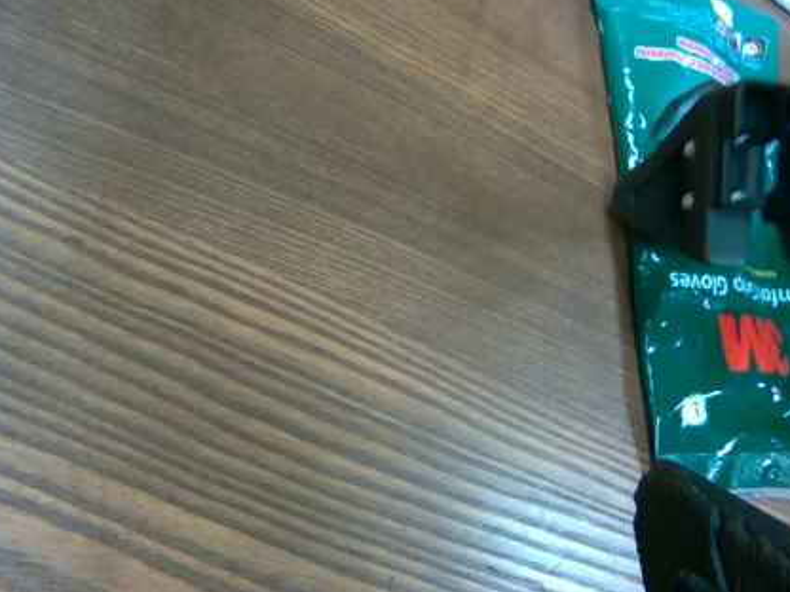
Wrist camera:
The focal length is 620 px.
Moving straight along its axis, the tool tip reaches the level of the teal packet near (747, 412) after 17.8 centimeters.
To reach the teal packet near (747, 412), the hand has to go right.
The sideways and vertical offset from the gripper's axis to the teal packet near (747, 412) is 21.8 centimeters right and 12.3 centimeters down.
